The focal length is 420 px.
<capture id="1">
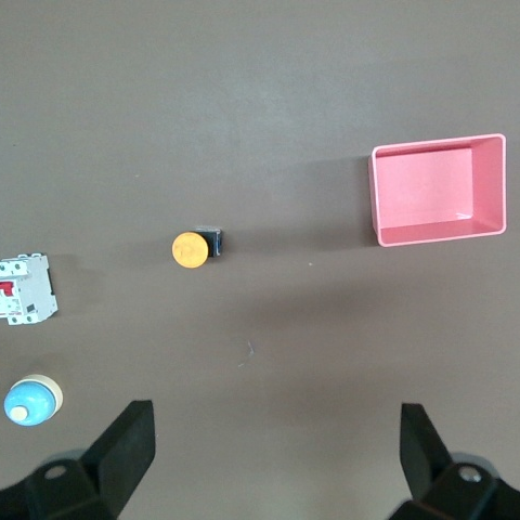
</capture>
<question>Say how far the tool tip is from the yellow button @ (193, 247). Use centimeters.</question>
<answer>31.9</answer>
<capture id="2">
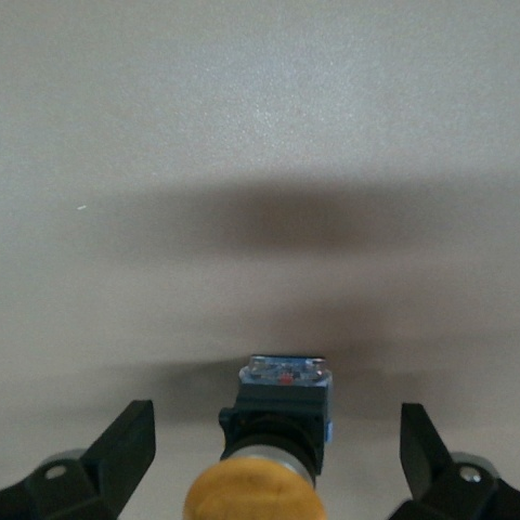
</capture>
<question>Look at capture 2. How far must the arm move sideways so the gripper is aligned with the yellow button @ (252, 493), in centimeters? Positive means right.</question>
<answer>-0.4</answer>
